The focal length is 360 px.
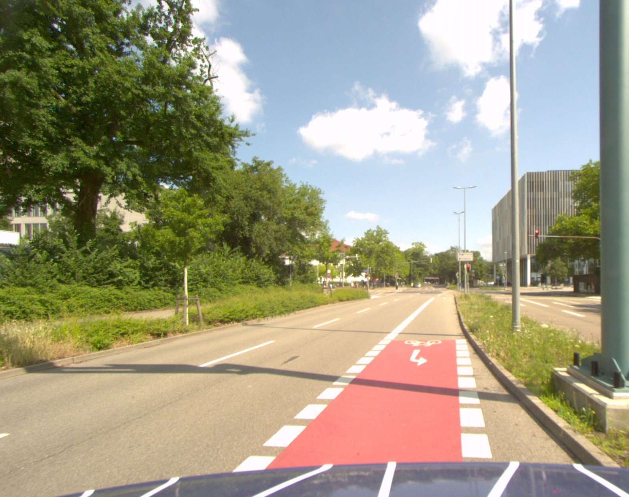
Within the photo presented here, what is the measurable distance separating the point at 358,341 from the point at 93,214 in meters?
17.2

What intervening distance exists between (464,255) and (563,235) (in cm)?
1141

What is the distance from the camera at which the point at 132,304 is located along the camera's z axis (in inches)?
725

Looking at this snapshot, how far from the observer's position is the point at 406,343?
30.2 feet

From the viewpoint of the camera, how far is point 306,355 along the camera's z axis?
8599 millimetres

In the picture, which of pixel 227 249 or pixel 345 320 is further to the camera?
pixel 227 249

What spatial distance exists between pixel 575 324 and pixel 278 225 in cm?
2601

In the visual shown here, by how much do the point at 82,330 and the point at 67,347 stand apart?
861 mm

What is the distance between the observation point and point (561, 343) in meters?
7.03

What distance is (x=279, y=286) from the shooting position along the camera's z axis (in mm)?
31727

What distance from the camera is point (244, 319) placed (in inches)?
587

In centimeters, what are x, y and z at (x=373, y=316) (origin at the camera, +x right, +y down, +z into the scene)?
(293, 328, 1719)

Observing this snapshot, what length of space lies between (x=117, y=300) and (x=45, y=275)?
328 cm

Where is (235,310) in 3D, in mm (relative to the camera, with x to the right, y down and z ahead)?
(-2827, 2440, 14746)

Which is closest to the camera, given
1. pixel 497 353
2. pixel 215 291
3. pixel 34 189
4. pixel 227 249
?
pixel 497 353

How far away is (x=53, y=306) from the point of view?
15580 millimetres

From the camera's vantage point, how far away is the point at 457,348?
8036 millimetres

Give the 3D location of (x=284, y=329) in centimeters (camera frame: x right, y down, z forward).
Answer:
(-96, 298, 1347)

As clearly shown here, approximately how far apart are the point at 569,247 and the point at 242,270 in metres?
32.4

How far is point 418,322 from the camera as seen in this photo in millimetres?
13519

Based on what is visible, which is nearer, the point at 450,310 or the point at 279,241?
the point at 450,310

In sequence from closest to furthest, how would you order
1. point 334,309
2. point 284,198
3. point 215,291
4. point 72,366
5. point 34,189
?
point 72,366, point 34,189, point 334,309, point 215,291, point 284,198

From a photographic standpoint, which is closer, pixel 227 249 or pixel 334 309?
pixel 334 309
